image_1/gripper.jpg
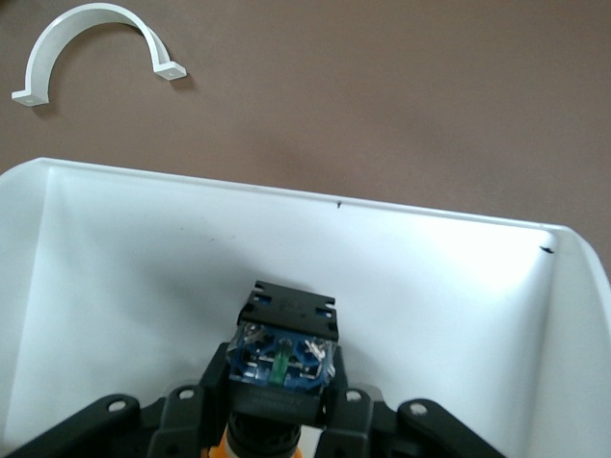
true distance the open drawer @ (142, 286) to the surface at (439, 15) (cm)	38
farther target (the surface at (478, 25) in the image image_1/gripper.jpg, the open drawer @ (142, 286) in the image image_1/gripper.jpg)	surface at (478, 25) in the image image_1/gripper.jpg
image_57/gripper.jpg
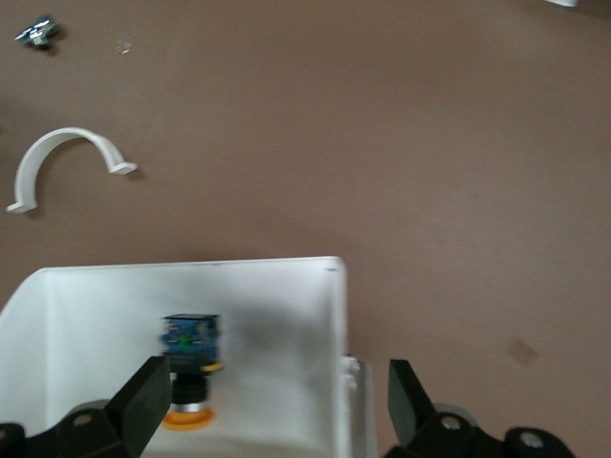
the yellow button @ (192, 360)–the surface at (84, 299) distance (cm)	12
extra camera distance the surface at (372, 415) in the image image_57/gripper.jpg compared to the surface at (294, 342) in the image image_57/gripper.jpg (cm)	16
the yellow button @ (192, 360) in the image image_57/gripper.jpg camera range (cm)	27
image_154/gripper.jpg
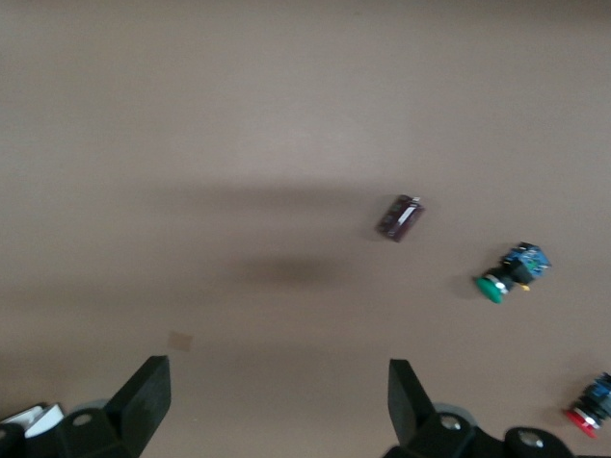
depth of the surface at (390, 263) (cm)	46
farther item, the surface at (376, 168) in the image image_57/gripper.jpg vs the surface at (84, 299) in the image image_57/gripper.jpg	surface at (376, 168) in the image image_57/gripper.jpg
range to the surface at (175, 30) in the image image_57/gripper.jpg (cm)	54
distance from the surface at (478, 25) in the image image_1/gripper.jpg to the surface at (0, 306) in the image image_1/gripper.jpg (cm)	44
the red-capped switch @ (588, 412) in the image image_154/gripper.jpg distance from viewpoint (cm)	48
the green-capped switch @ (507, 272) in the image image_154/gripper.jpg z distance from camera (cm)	44
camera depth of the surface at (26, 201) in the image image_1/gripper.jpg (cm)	19
